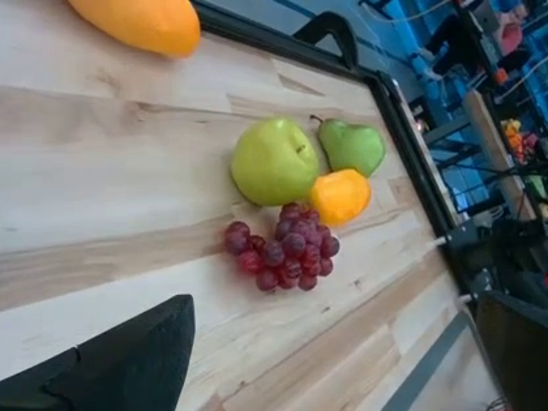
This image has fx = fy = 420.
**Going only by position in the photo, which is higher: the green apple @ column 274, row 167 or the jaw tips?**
The green apple @ column 274, row 167.

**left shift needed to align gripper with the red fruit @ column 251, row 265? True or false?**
True.

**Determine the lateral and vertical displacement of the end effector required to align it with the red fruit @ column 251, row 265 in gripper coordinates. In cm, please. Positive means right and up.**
[-4.7, -7.6]

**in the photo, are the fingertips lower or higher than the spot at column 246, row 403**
Higher.

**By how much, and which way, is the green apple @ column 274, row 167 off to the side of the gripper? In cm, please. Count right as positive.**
-3.0

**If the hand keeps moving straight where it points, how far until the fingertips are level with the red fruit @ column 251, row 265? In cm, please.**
20.5

